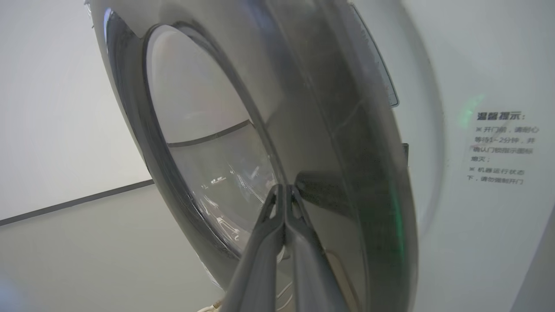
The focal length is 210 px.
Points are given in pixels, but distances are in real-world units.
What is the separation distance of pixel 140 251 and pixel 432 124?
1.008 m

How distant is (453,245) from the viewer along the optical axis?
13.3cm

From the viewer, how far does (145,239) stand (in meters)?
0.864

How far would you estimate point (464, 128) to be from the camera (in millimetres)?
107

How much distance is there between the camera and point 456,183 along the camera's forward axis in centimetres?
11.8

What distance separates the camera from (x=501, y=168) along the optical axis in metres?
0.104

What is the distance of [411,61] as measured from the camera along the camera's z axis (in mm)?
114

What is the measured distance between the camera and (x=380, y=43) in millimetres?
123

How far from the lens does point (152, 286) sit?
2.122 feet

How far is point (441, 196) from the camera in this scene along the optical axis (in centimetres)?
12.7

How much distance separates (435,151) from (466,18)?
69mm

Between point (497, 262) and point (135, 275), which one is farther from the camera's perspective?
point (135, 275)

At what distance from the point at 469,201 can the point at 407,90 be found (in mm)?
73

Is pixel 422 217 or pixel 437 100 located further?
pixel 422 217

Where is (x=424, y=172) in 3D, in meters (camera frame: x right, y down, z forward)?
(0.096, 0.013, 0.136)

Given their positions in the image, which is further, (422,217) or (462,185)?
(422,217)

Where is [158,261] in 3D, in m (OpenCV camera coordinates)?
(-0.420, 0.385, 0.738)

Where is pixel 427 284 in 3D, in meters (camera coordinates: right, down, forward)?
(0.114, 0.099, 0.155)

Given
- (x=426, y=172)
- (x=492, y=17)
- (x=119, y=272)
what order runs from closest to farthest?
(x=492, y=17) → (x=426, y=172) → (x=119, y=272)

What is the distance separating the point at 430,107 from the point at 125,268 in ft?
3.244

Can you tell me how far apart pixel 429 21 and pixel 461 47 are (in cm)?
2.0

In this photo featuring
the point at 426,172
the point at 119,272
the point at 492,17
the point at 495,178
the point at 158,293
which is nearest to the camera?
the point at 492,17

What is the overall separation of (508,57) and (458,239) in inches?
4.18
